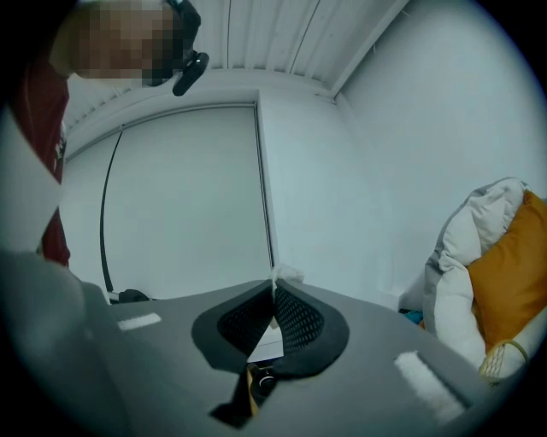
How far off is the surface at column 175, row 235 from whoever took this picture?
About 882 millimetres.
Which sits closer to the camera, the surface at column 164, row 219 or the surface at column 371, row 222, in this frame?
The surface at column 164, row 219.
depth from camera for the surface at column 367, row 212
About 1053 millimetres.
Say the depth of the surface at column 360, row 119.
About 1059 millimetres.
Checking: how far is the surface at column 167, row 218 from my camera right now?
About 885 millimetres.
